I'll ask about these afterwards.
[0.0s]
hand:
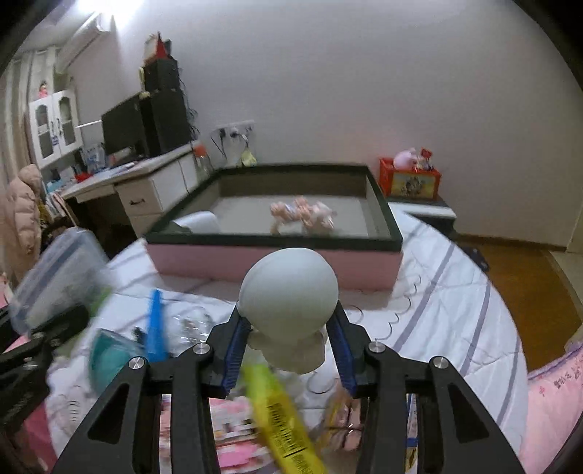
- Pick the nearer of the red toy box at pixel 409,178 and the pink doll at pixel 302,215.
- the pink doll
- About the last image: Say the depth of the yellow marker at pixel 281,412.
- 11.6 centimetres
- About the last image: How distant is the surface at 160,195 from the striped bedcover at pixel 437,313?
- 113.7 centimetres
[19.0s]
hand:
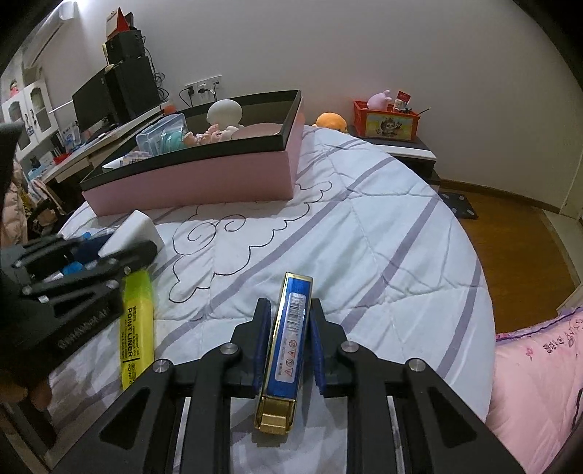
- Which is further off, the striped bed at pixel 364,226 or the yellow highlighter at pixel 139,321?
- the striped bed
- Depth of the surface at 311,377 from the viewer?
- 9.4 centimetres
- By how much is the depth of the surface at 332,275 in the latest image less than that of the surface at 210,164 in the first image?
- 116.3 centimetres
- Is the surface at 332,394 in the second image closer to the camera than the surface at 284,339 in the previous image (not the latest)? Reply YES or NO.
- YES
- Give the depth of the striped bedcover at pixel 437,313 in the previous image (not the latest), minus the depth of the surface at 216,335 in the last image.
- 5.5 centimetres
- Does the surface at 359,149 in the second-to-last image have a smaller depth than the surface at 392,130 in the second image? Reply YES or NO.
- NO
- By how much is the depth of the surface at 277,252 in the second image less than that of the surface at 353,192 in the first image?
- 22.1 centimetres
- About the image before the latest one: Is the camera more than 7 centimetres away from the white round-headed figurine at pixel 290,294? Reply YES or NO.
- YES
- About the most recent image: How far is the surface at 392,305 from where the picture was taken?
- 11.2 centimetres
